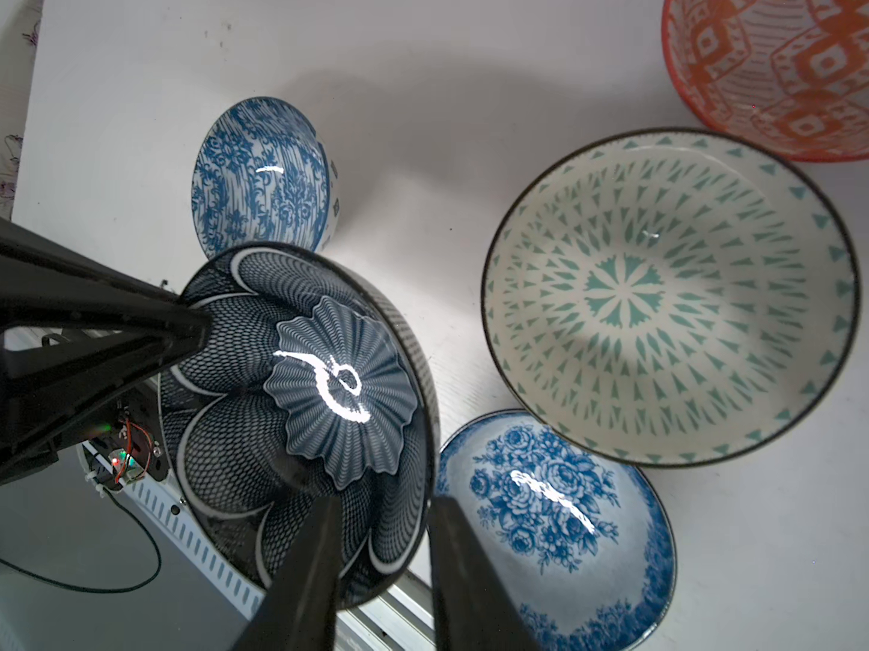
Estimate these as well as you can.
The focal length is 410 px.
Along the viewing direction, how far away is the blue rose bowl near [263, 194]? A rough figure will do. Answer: Somewhere near 313 millimetres.
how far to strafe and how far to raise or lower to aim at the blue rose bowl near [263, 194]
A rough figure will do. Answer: The offset is 89 millimetres left and 9 millimetres up.
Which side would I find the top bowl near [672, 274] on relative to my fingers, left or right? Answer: That's right.
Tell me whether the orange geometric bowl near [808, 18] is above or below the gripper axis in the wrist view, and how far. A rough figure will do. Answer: Roughly 109 millimetres up.
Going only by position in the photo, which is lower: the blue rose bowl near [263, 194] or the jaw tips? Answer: In the photo, the jaw tips appear lower than the blue rose bowl near [263, 194].
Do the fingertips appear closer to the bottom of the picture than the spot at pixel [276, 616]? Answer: No.
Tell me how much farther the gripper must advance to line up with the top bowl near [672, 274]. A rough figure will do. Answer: I'd say 104 millimetres.
